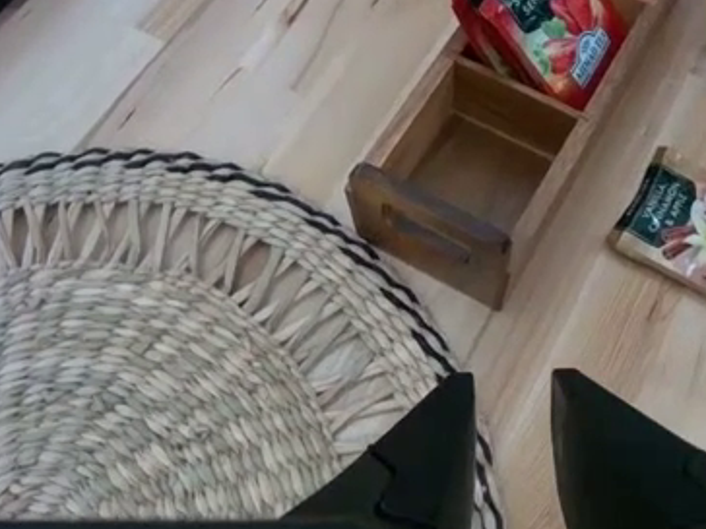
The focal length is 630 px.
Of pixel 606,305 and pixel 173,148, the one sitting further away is pixel 173,148.
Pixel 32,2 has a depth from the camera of 397 millimeters.
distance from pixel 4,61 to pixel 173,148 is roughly 114 millimeters
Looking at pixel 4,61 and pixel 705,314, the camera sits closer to pixel 705,314.
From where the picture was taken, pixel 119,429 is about 285 millimeters away.
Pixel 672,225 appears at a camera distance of 285 millimeters.
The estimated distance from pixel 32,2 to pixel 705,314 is 404 millimeters.
